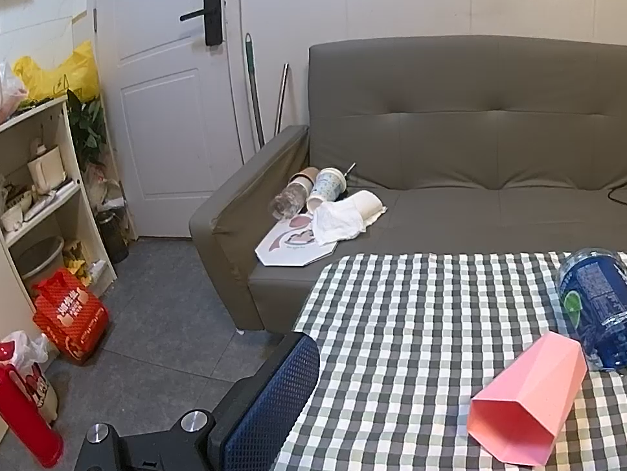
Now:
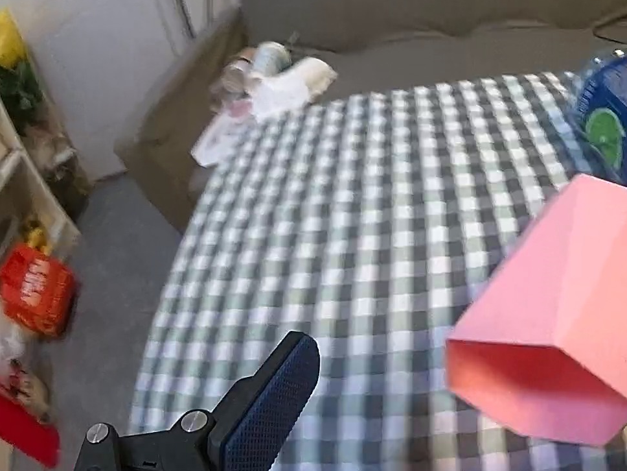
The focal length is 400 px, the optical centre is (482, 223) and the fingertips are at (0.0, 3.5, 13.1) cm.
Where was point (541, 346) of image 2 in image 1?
[512, 403]
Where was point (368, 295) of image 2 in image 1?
[424, 384]
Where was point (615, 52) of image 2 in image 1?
[593, 249]
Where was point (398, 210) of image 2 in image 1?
[444, 339]
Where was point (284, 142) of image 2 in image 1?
[365, 278]
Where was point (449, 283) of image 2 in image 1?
[472, 383]
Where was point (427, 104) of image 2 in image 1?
[466, 269]
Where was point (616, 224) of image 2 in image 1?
[560, 358]
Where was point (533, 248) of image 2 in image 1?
[517, 366]
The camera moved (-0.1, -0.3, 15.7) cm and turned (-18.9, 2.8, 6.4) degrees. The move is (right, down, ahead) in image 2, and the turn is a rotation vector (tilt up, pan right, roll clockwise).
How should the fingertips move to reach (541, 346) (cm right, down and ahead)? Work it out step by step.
Same point in image 1: (512, 403)
Lens distortion: too large to triangulate
Estimated depth ≈ 9.9 cm
Right of the camera = (x - centre x) · depth / focal length = (541 - 482) · 9.9 / 400 = 1.5 cm
Down from the camera = (y - centre y) · depth / focal length = (346 - 223) · 9.9 / 400 = 3.0 cm
From the fingertips = (right, down, depth) - fingertips = (1.5, 3.0, 9.9) - (0.0, 3.5, 13.1) = (1.5, -0.5, -3.2) cm
If I closed now, would that point be between the fingertips? maybe
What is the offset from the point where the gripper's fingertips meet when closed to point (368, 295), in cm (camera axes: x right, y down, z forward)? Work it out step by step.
Same point in image 1: (424, 384)
Lens distortion: small
With the camera's turn undone = (424, 384) rotated by (18.9, -2.8, -6.4) degrees = (419, 251)
Shift in x = 419 - 368 = 51 px
Pixels from centre = 419 - 482 = -63 px
Depth = (focal length · move right - pixels from centre · move ahead) / shift = (400 · (-0.1) - (-63) · 15.7) / 51 = (-40 - (-989.1)) / 51 = 949.1 / 51 = 18.6 cm
Right of the camera ≈ -5.5 cm
Down from the camera ≈ 3.5 cm
From the fingertips = (right, down, depth) - fingertips = (-5.5, 3.5, 18.6) - (0.0, 3.5, 13.1) = (-5.5, 0.0, 5.5) cm
If I closed now, would that point be between the fingertips? no
